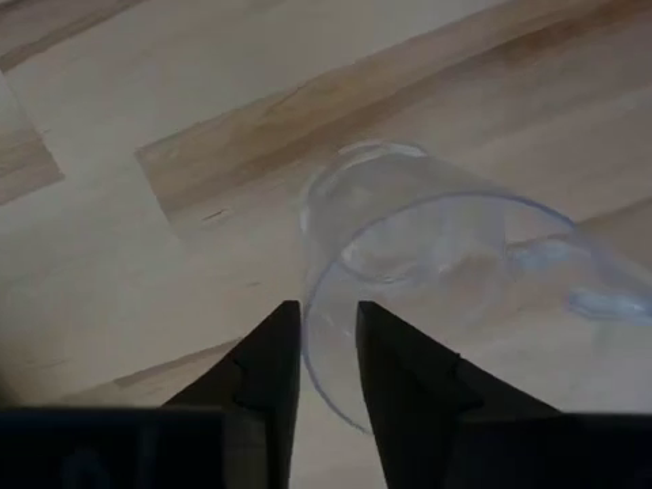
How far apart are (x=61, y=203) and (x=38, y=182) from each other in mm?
11

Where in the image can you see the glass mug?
(448, 272)

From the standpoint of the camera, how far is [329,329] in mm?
195

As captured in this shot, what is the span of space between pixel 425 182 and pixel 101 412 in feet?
0.508

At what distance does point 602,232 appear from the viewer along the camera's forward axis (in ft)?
0.645

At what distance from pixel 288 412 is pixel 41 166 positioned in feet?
0.476

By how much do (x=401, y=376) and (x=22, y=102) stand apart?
0.530 ft

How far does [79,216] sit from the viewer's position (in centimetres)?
16.9

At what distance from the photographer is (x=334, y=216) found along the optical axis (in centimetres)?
17.6

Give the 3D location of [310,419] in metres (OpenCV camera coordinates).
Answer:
(-0.008, 0.087, 0.217)

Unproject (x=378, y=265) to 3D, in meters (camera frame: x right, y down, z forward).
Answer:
(0.021, 0.009, 0.184)

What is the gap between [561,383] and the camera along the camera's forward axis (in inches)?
8.99

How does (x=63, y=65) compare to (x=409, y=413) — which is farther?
(x=63, y=65)

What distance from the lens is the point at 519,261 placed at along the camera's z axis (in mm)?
194

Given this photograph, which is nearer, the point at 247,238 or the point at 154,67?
the point at 154,67

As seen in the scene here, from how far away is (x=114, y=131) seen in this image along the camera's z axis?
0.158 metres

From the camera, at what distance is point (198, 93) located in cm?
15.6

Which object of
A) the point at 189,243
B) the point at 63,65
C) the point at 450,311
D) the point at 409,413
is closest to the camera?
the point at 409,413
